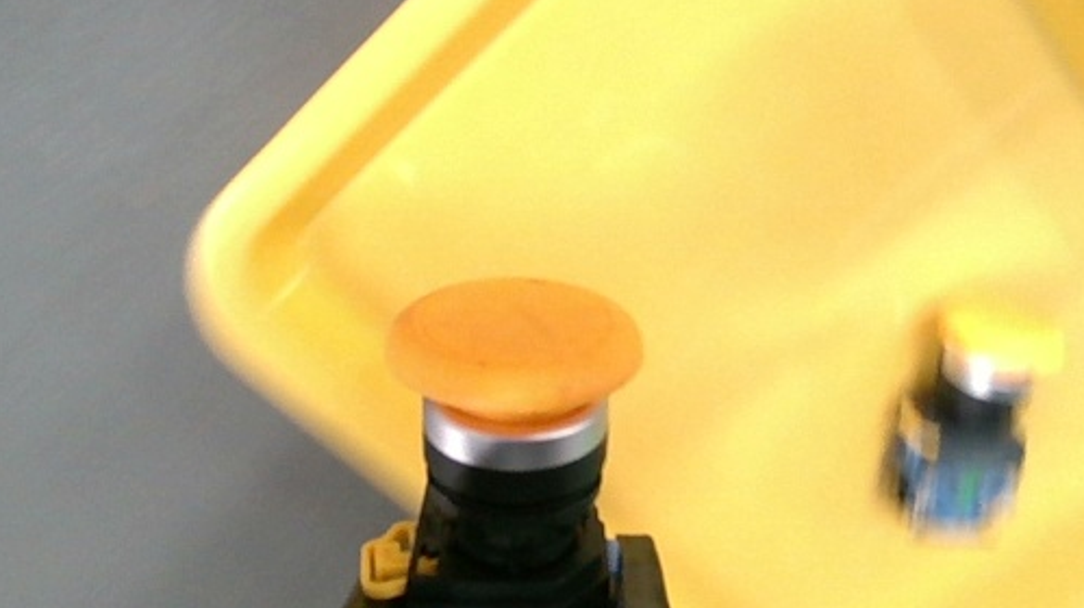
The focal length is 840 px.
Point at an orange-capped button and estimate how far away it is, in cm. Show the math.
Location: (515, 350)
Opposite edges: (387, 351), (641, 351)
Apparent span = 641 - 387 = 254 px
Actual span ≈ 4.1 cm
Distance = focal length * actual span / apparent span = 840 * 4.1 / 254 = 13.6 cm
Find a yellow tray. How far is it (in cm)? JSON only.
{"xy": [811, 55], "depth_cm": 25.2}
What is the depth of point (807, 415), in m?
0.300
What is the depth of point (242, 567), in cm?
31.3
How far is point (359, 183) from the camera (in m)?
0.258
